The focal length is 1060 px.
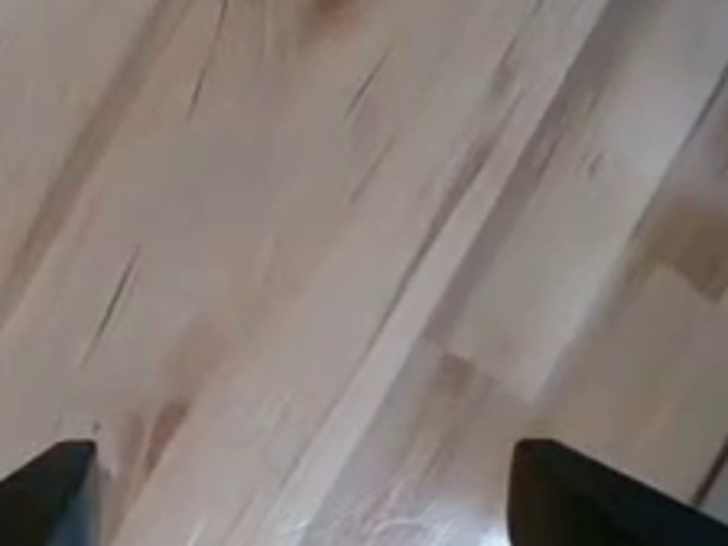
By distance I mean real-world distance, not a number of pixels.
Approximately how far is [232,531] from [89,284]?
67 millimetres

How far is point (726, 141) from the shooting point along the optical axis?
28.5 centimetres

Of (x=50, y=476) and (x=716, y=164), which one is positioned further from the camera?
(x=716, y=164)

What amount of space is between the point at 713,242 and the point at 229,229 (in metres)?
0.144

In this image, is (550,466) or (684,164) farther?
(684,164)

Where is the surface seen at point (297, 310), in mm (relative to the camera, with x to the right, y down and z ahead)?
(-15, 8, 221)

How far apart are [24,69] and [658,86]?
0.512 feet

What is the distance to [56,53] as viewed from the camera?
17.9cm

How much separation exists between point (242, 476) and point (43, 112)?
89 mm

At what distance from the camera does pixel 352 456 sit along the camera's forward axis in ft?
0.784

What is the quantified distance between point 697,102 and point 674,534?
20.8 centimetres

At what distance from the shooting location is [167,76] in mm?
192

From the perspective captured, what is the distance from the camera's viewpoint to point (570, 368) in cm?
27.2

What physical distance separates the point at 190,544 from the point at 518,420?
90mm

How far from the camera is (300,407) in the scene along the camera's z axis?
228mm

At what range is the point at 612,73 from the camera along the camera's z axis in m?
0.256

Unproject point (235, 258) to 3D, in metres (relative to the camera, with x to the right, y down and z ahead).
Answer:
(-0.026, -0.003, 0.209)

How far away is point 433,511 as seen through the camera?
0.845 feet

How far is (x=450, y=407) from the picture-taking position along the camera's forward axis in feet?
0.828

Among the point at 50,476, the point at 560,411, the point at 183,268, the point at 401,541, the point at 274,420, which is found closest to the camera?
the point at 50,476

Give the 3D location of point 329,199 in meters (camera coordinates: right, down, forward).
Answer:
(-0.008, -0.015, 0.219)

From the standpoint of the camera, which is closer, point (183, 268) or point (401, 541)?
point (183, 268)

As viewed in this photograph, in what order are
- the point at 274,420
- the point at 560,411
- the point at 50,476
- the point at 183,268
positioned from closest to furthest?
the point at 50,476, the point at 183,268, the point at 274,420, the point at 560,411
